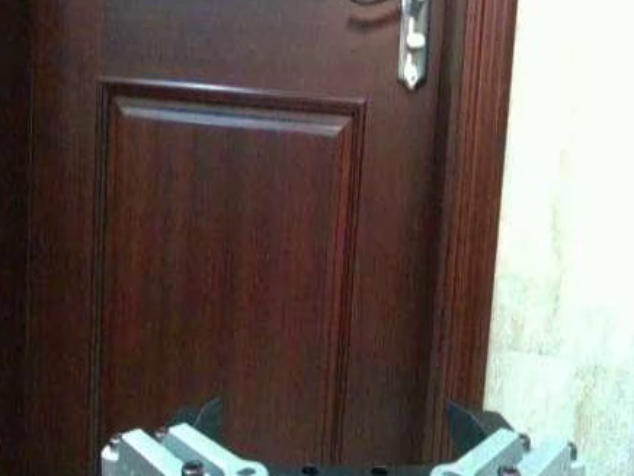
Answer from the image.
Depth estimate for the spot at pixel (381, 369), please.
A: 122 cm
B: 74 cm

B: 74 cm

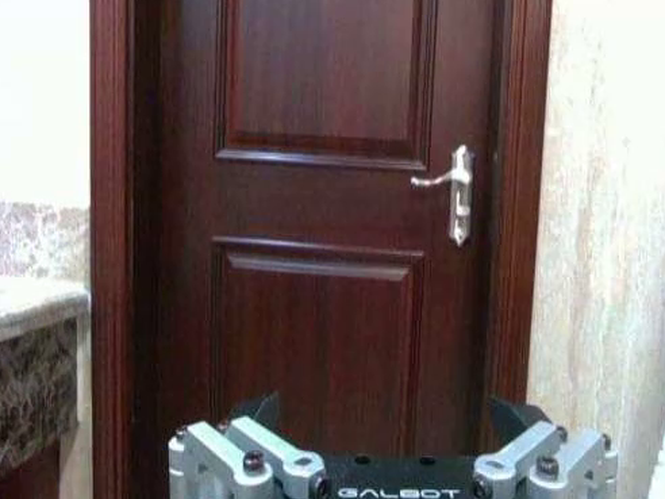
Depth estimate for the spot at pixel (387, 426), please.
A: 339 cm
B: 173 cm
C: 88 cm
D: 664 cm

C: 88 cm

